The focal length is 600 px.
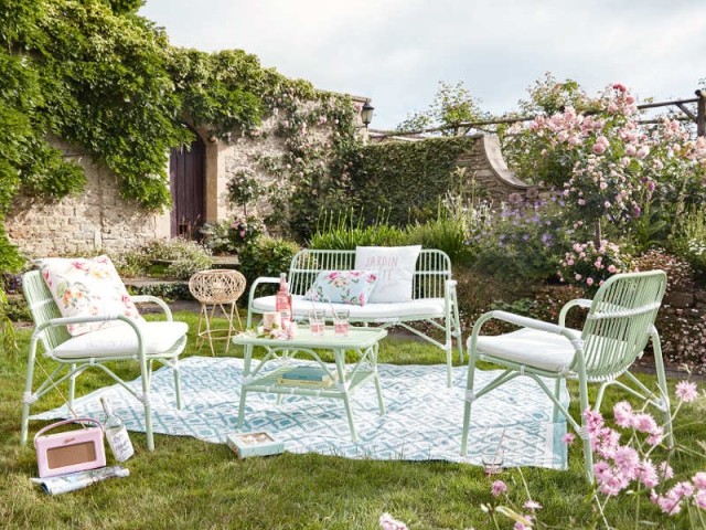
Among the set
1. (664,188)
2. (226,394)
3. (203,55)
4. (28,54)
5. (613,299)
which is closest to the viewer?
(613,299)

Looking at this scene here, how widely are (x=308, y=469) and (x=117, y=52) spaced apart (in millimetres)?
7293

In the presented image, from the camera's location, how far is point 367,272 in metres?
4.47

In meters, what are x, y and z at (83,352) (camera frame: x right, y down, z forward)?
(-1.28, 0.42, 2.85)

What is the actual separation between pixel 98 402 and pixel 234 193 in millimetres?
6332

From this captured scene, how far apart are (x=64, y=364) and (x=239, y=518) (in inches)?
54.2

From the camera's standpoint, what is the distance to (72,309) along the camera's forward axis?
3.10 metres

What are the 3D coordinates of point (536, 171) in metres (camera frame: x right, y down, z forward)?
(1.92, -0.97, 6.28)

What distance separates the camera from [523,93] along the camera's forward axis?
11656mm

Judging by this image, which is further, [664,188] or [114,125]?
[114,125]

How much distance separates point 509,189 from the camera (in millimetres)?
7871

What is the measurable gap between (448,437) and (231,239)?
5550 mm

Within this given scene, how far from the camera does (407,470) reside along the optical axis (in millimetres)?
2459

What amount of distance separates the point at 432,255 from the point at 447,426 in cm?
271

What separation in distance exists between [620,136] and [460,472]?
3702 mm

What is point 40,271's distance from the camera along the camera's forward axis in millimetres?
3170

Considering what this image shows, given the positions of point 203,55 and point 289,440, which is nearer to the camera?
point 289,440

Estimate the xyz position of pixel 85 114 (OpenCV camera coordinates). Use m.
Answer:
(-3.50, -1.97, 7.87)

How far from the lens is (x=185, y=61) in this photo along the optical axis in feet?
28.6

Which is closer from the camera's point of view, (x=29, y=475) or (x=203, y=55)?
(x=29, y=475)

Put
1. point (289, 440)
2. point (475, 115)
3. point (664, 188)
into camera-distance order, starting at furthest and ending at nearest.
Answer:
point (475, 115)
point (664, 188)
point (289, 440)

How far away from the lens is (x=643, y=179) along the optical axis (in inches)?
212

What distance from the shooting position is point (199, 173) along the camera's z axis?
9555mm
